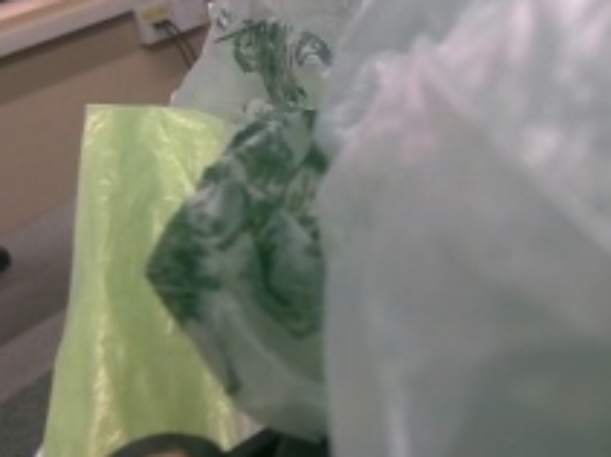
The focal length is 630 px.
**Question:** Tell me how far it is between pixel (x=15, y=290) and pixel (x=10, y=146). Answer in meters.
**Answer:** Best guess: 0.580 m.

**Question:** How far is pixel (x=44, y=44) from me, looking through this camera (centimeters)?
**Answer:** Looks like 138.6 cm.

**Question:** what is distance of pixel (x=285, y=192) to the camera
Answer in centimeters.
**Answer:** It's about 8.1 cm away.

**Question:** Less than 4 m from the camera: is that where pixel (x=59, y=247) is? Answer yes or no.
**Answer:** Yes.

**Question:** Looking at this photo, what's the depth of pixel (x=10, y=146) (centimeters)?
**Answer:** Roughly 141.5 cm.

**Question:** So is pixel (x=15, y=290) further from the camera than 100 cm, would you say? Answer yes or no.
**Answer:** Yes.

